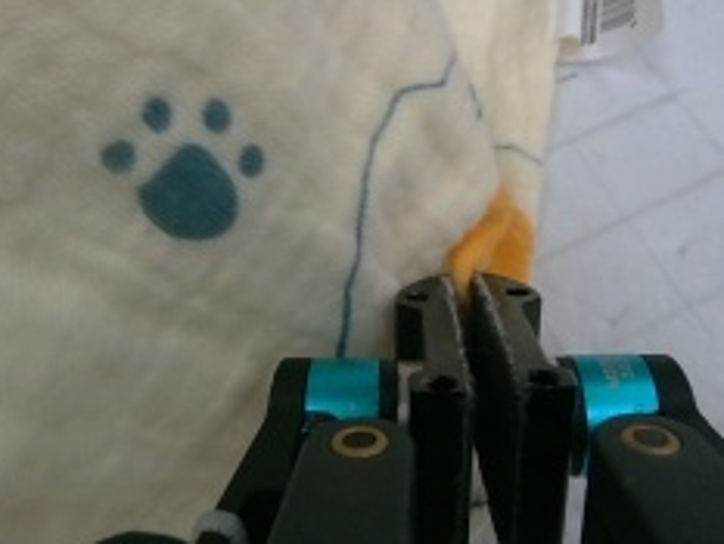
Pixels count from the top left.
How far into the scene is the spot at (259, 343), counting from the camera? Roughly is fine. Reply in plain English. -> About 10 cm from the camera.
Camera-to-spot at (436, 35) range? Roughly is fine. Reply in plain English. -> It's roughly 12 cm from the lens.
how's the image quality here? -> Soft and slightly blurry, low detail.
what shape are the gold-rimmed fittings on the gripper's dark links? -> They're round rings that look oval from this angle.
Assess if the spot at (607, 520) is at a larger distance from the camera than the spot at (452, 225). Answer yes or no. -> no
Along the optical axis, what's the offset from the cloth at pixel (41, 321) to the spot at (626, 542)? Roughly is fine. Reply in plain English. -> About -4 cm.
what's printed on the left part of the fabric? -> There's a dark teal paw print on it.
